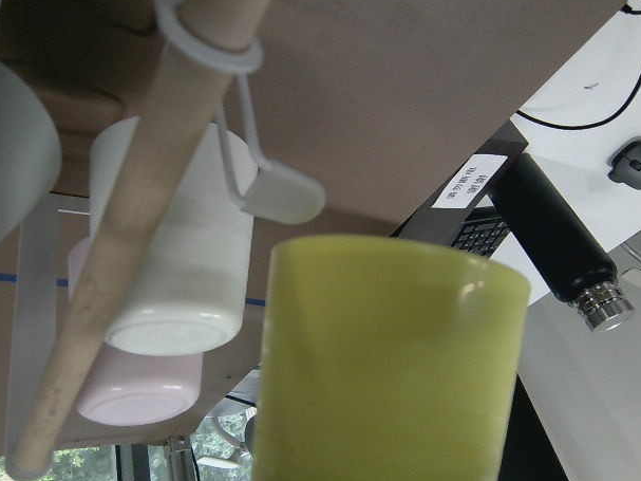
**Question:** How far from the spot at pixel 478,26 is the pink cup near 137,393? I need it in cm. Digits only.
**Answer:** 29.5

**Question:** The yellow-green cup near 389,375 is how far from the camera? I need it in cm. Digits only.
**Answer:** 11.5

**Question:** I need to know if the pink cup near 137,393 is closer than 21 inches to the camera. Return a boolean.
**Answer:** True

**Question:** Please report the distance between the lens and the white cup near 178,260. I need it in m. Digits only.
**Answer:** 0.173

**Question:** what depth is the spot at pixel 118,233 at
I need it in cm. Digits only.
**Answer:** 11.8

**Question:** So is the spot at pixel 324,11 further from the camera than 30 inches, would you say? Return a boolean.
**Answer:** False

